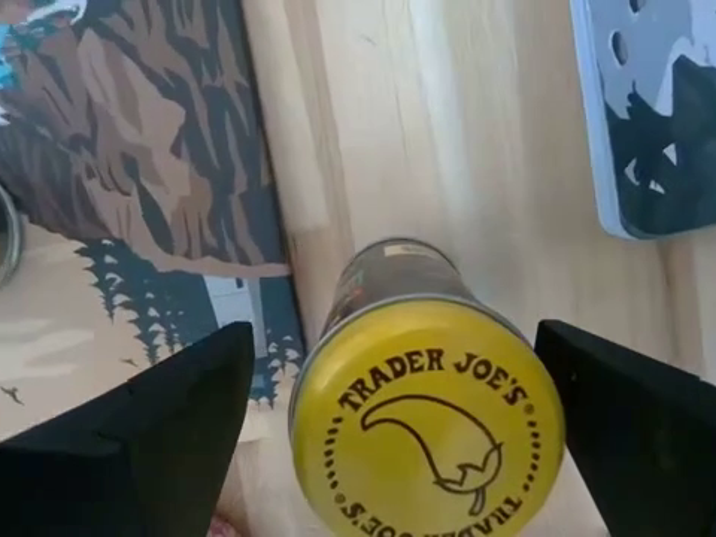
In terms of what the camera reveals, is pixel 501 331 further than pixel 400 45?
No

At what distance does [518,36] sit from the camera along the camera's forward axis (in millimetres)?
174

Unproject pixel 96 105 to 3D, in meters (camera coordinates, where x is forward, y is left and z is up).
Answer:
(0.179, 0.097, 0.061)

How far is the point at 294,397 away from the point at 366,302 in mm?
23

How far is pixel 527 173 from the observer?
0.183 meters

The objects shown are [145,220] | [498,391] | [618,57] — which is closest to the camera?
[498,391]

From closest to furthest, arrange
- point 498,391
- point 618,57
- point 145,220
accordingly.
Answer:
point 498,391
point 618,57
point 145,220

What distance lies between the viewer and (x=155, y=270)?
190mm

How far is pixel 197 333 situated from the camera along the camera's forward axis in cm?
19.4

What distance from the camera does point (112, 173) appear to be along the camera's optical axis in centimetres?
18.4

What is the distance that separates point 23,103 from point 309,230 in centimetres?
11.6

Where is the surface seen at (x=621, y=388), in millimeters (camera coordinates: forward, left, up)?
(81, -44, -20)

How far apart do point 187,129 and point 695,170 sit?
0.595 feet

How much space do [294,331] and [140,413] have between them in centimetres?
12.8

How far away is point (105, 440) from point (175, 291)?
0.140m

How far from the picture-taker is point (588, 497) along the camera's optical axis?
0.207 meters

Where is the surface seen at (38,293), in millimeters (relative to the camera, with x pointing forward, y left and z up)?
(193, 129, -10)

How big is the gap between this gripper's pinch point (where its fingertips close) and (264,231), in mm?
95

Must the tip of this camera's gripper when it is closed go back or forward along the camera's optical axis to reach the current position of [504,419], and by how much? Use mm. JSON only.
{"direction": "back", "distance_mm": 24}

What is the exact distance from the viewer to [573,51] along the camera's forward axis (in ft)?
0.568

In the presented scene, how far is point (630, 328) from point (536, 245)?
0.050m

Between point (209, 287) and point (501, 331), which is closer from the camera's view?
point (501, 331)

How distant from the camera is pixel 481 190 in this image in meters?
0.185

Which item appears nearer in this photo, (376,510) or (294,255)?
(376,510)

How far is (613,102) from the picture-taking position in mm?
168

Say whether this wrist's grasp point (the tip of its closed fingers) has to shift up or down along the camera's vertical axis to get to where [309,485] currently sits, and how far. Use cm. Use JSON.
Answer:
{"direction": "down", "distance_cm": 2.1}

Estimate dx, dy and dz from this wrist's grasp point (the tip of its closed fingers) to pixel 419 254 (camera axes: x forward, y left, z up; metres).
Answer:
(0.052, -0.011, 0.023)
